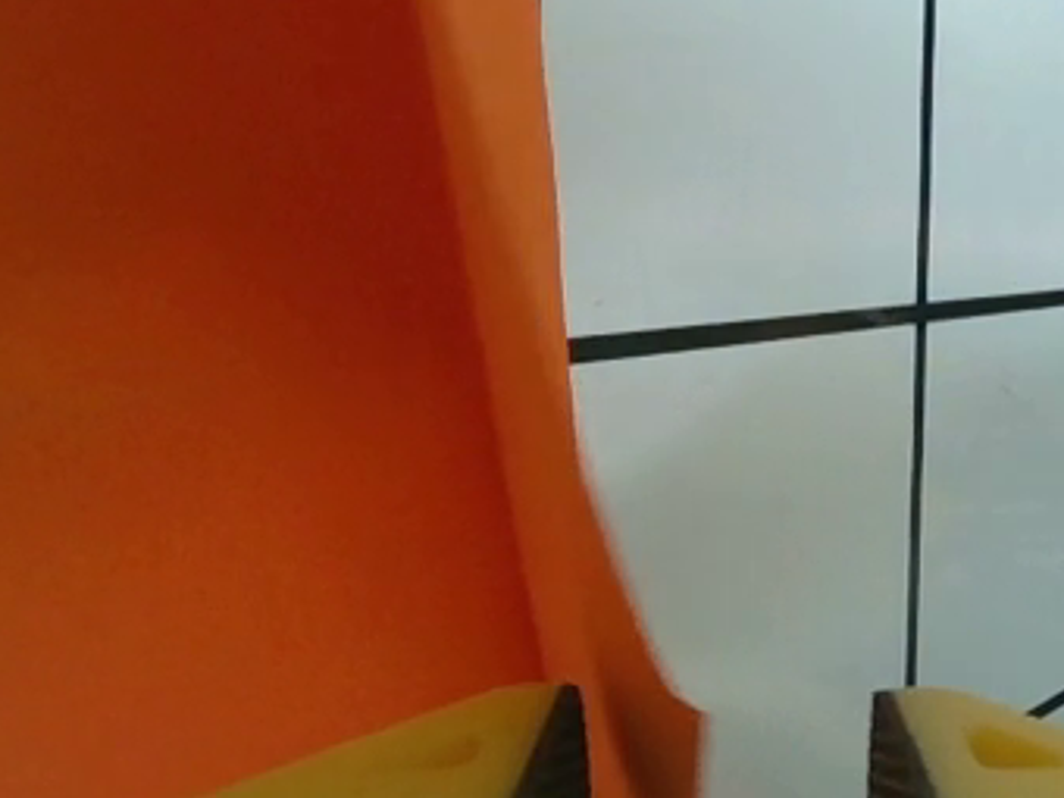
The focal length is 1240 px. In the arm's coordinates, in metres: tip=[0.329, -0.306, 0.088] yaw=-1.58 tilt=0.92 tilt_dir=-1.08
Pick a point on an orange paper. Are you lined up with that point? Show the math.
Orange paper: at (148, 442)
Spot straight below the gripper: (227, 555)
Offset right in the image ≈ -0.008 m
Offset up in the image ≈ 0.014 m
Image right, in the arm's axes = (cos(yaw), sin(yaw)) = (cos(-1.58), sin(-1.58)) = (-0.009, -1.000)
Image up, in the arm's axes = (-sin(yaw), cos(yaw)) = (1.000, -0.009)
Move = offset right * image right + offset up * image up = -0.008 * (-0.009, -1.000) + 0.014 * (1.000, -0.009) = (0.014, 0.008) m
New position = tip + move = (0.329, -0.306) + (0.014, 0.008) = (0.343, -0.298) m
Distance to move = sqrt(0.014^2 + 0.008^2) = 0.016 m
Lined up (within 0.02 m)? 0.016 < 0.02, so yes
